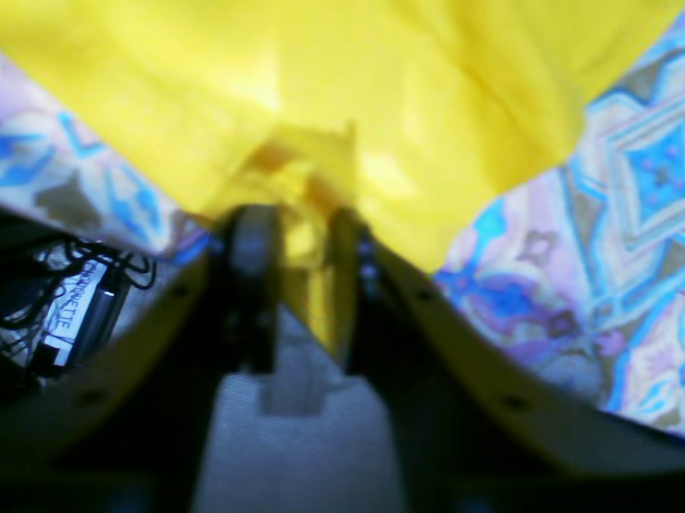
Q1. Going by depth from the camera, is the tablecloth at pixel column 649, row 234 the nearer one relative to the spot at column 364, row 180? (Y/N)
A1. N

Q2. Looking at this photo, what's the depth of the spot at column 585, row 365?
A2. 163 millimeters

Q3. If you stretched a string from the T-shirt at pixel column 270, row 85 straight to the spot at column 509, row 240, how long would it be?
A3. 94 millimeters

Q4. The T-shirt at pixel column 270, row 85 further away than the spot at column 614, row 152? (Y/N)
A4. N

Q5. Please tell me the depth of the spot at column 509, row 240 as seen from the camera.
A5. 141 millimeters

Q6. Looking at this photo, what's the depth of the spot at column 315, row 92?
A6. 108 millimeters

